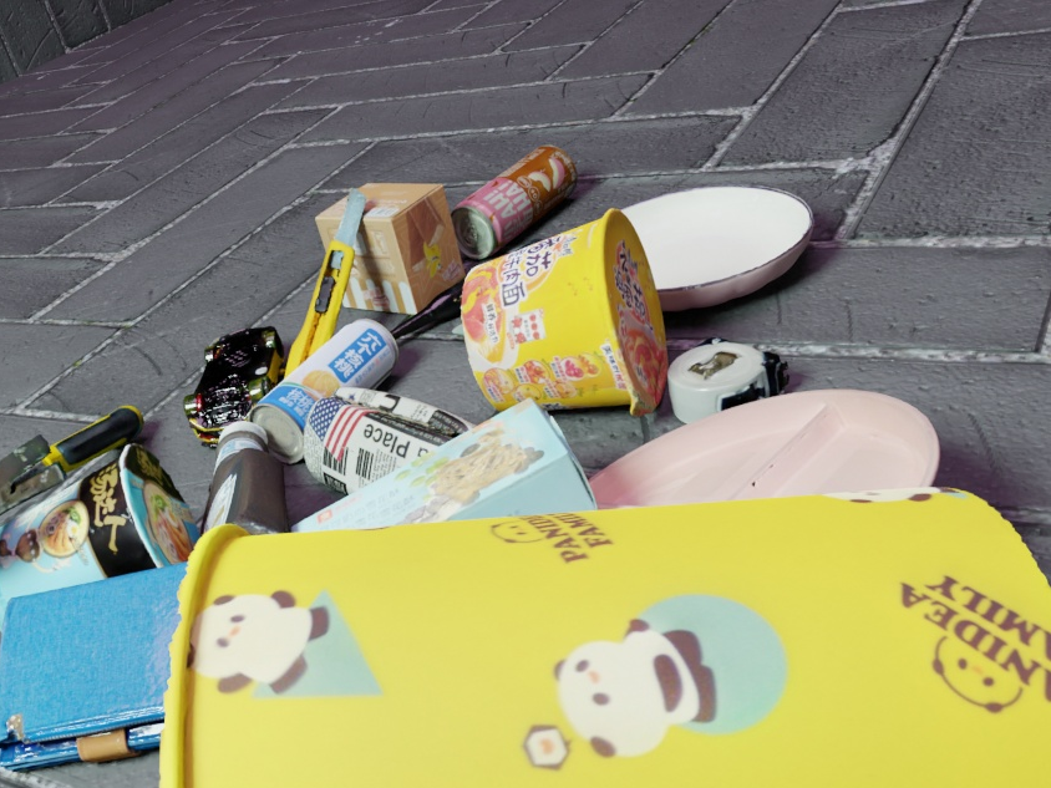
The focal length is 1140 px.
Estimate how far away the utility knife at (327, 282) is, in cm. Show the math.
Edges: (357, 190), (288, 375)
Actual span parallel to the image plane ≈ 16.7 cm
Span in pixels = sqrt((357 - 288)^2 + (375 - 190)^2) = 197 px
Distance = focal length * actual span / span in pixels = 1140 * 16.7 / 197 = 96.6 cm
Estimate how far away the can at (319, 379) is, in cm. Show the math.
Edges: (269, 447), (390, 331)
Actual span parallel to the image plane ≈ 13.0 cm
Span in pixels = sqrt((390 - 269)^2 + (447 - 331)^2) = 168 px
Distance = focal length * actual span / span in pixels = 1140 * 13.0 / 168 = 88.2 cm
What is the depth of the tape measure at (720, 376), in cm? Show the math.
Edges: (670, 402), (787, 364)
Actual span parallel to the image plane ≈ 8.2 cm
Span in pixels = sqrt((787 - 670)^2 + (402 - 364)^2) = 123 px
Distance = focal length * actual span / span in pixels = 1140 * 8.2 / 123 = 76.0 cm
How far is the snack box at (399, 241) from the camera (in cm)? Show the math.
Edges: (325, 248), (459, 249)
Actual span parallel to the image plane ≈ 12.3 cm
Span in pixels = sqrt((459 - 325)^2 + (249 - 248)^2) = 134 px
Distance = focal length * actual span / span in pixels = 1140 * 12.3 / 134 = 104.6 cm
